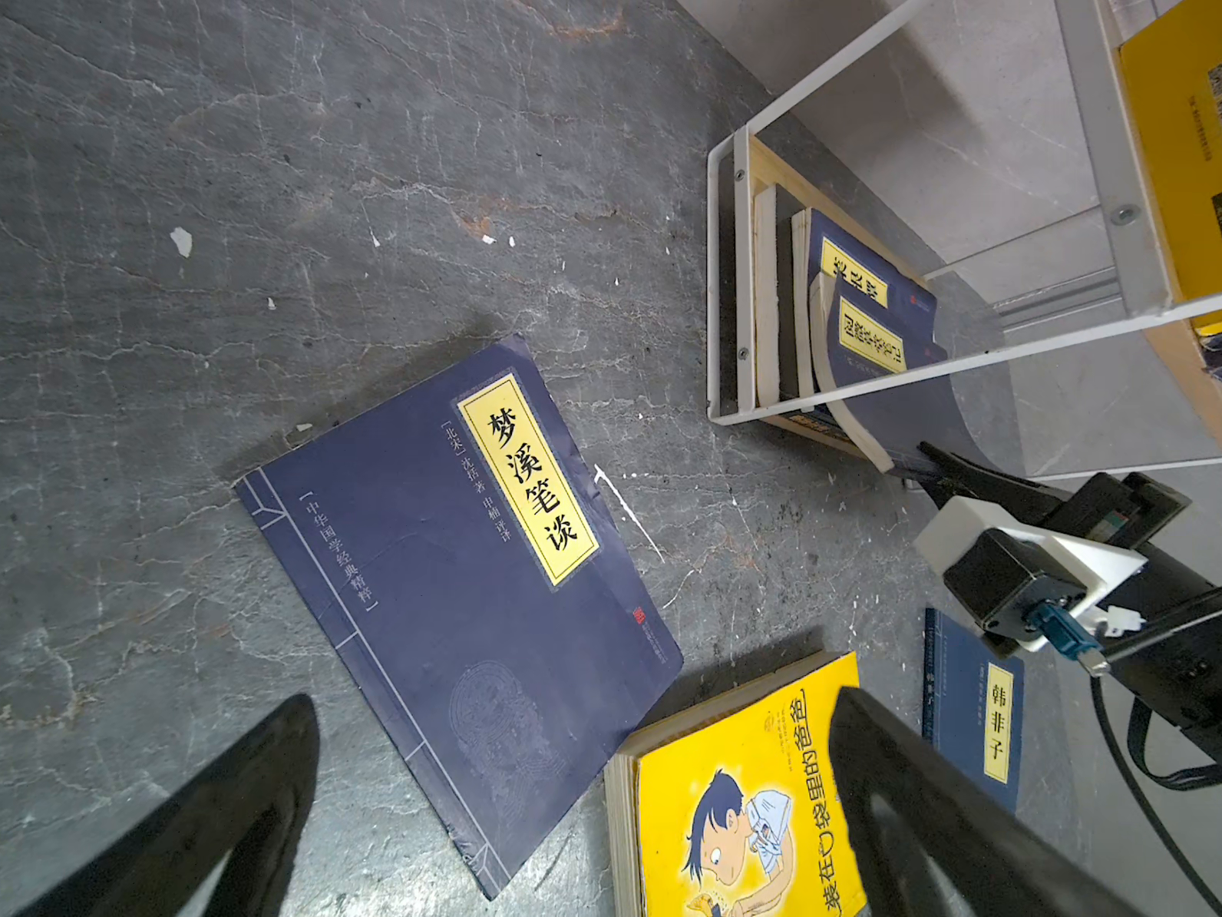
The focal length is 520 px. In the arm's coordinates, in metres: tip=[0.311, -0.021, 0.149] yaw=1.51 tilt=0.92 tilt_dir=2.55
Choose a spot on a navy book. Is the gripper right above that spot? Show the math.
Navy book: at (437, 524)
Spot straight below the gripper: (382, 660)
Error right in the picture: about 0.017 m
Error up in the picture: about 0.050 m
Picture right, in the arm's axes = (cos(yaw), sin(yaw)) = (cos(1.51), sin(1.51)) = (0.061, 0.998)
Picture up, in the arm's axes = (-sin(yaw), cos(yaw)) = (-0.998, 0.061)
Move = error right * picture right + error up * picture up = 0.017 * (0.061, 0.998) + 0.050 * (-0.998, 0.061) = (-0.049, 0.020) m
New position = tip + move = (0.311, -0.021) + (-0.049, 0.020) = (0.262, -0.001) m
Length of the move = sqrt((-0.049)^2 + 0.020^2) = 0.053 m
Lined up (within 0.02 m)? 0.053 >= 0.02, so no
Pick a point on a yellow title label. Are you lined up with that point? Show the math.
Yellow title label: at (866, 339)
Spot straight below the gripper: (382, 660)
Error right in the picture: about 0.284 m
Error up in the picture: about 0.178 m
Picture right, in the arm's axes = (cos(yaw), sin(yaw)) = (cos(1.51), sin(1.51)) = (0.061, 0.998)
Picture up, in the arm's axes = (-sin(yaw), cos(yaw)) = (-0.998, 0.061)
Move = error right * picture right + error up * picture up = 0.284 * (0.061, 0.998) + 0.178 * (-0.998, 0.061) = (-0.160, 0.294) m
New position = tip + move = (0.311, -0.021) + (-0.160, 0.294) = (0.151, 0.273) m
Length of the move = sqrt((-0.160)^2 + 0.294^2) = 0.335 m
Lined up (within 0.02 m)? 0.335 >= 0.02, so no
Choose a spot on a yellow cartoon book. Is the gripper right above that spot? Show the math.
Yellow cartoon book: at (728, 835)
Spot straight below the gripper: (382, 660)
Error right in the picture: about 0.190 m
Error up in the picture: about -0.094 m
Picture right, in the arm's axes = (cos(yaw), sin(yaw)) = (cos(1.51), sin(1.51)) = (0.061, 0.998)
Picture up, in the arm's axes = (-sin(yaw), cos(yaw)) = (-0.998, 0.061)
Move = error right * picture right + error up * picture up = 0.190 * (0.061, 0.998) + (-0.094) * (-0.998, 0.061) = (0.105, 0.184) m
New position = tip + move = (0.311, -0.021) + (0.105, 0.184) = (0.416, 0.163) m
Length of the move = sqrt(0.105^2 + 0.184^2) = 0.212 m
Lined up (within 0.02 m)? 0.212 >= 0.02, so no
